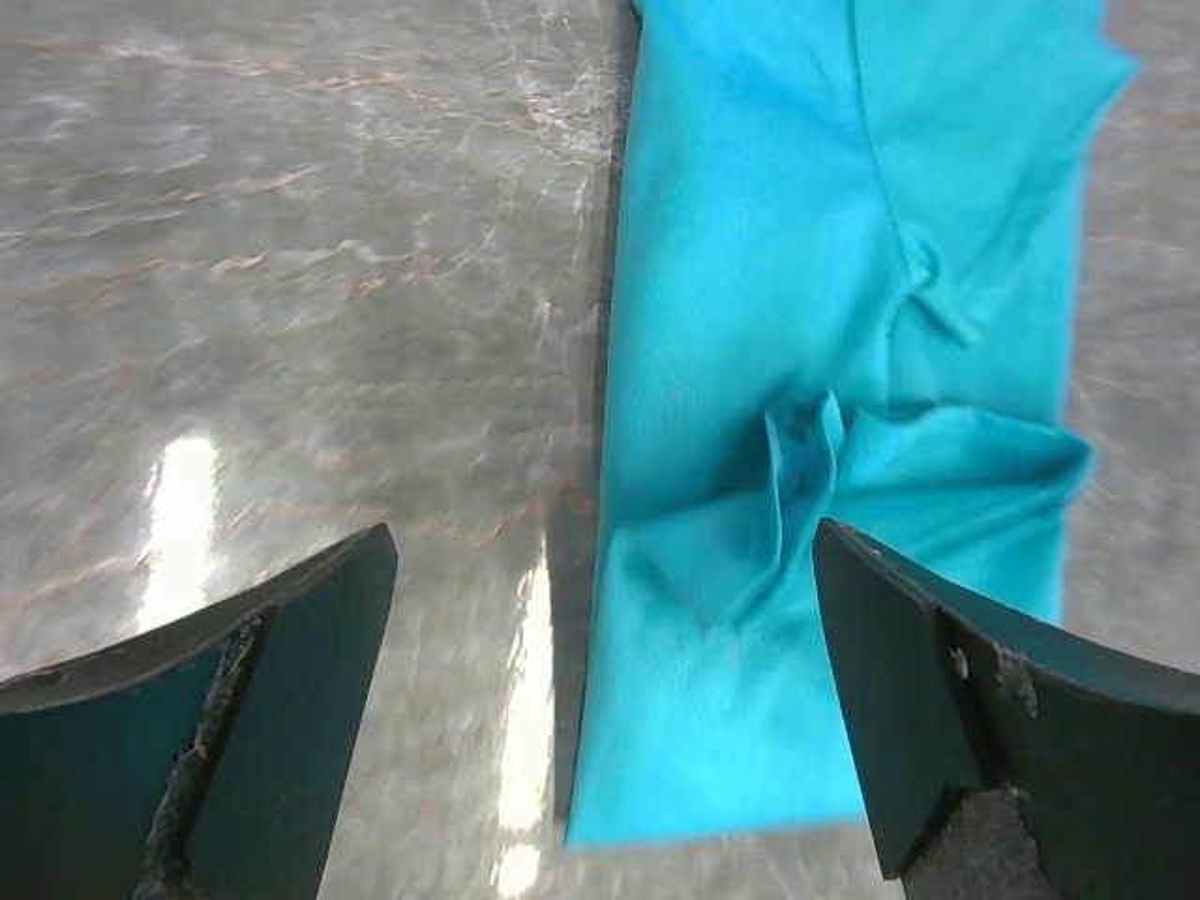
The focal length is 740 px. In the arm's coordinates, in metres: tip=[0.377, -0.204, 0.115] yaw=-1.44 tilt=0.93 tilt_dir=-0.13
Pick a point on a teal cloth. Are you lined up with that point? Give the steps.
Teal cloth: at (852, 192)
Spot straight below the gripper: (505, 510)
Error right in the picture ≈ 0.122 m
Error up in the picture ≈ 0.113 m
Picture right, in the arm's axes = (cos(yaw), sin(yaw)) = (cos(-1.44), sin(-1.44)) = (0.130, -0.991)
Picture up, in the arm's axes = (-sin(yaw), cos(yaw)) = (0.991, 0.130)
Move = error right · picture right + error up · picture up = 0.122 · (0.130, -0.991) + 0.113 · (0.991, 0.130) = (0.128, -0.106) m
New position = tip + move = (0.377, -0.204) + (0.128, -0.106) = (0.505, -0.310) m
Distance to move = √(0.128² + (-0.106)²) = 0.166 m
Lined up (within 0.02 m)? 0.166 ≥ 0.02, so no
